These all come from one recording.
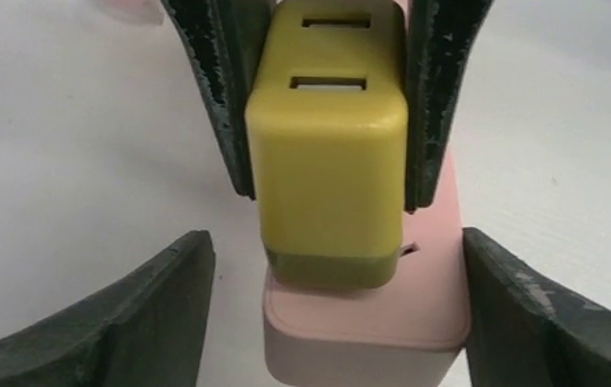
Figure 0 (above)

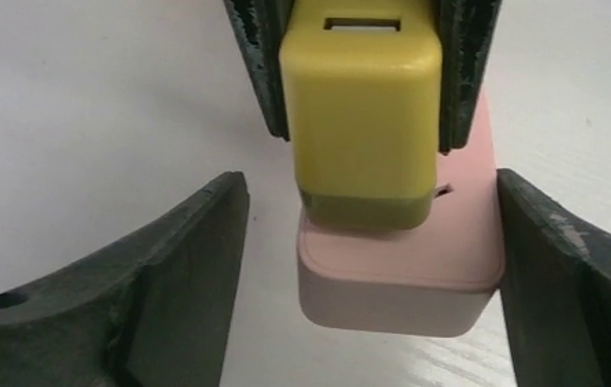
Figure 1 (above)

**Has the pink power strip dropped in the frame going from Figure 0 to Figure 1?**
no

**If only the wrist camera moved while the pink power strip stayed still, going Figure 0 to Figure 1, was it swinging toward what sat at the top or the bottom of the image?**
the bottom

